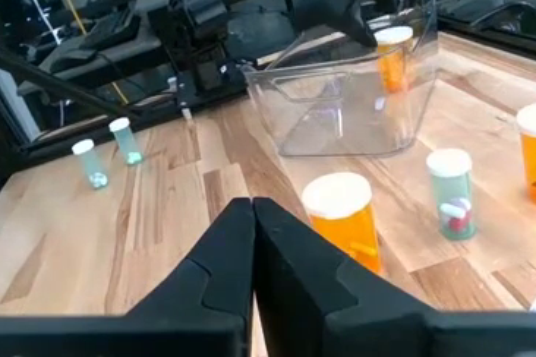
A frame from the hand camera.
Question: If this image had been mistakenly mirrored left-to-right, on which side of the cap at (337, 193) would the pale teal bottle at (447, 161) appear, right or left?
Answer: left

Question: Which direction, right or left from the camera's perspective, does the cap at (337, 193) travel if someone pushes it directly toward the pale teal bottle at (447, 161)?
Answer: right

